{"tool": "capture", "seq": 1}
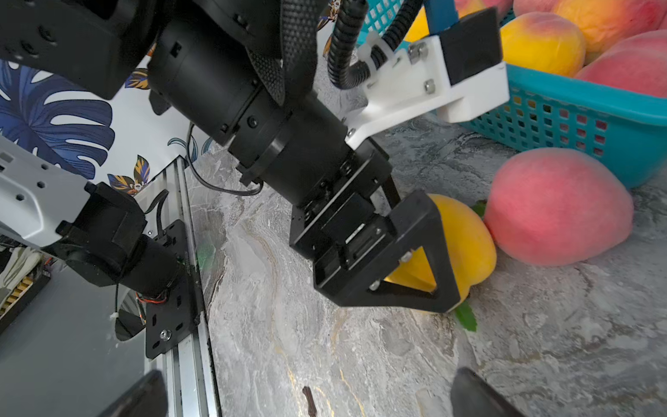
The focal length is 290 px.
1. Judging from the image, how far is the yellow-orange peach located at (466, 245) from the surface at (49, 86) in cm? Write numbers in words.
Sixty-four centimetres.
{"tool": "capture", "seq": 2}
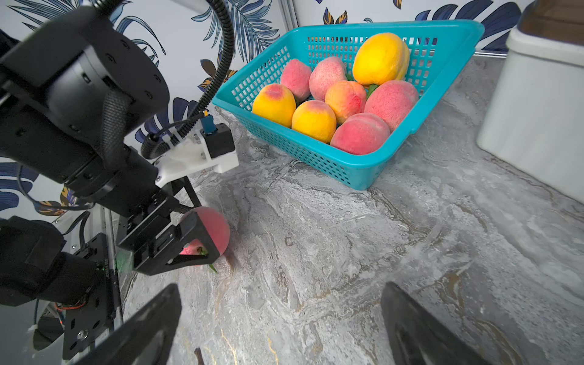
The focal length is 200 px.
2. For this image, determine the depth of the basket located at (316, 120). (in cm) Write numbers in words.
Thirty-one centimetres.
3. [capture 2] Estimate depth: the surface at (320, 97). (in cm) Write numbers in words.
Forty centimetres.
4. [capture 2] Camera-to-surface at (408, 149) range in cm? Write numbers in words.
Thirty-one centimetres.
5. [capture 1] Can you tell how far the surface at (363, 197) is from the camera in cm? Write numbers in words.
Fifteen centimetres.
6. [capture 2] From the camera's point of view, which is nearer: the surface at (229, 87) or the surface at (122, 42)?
The surface at (122, 42).
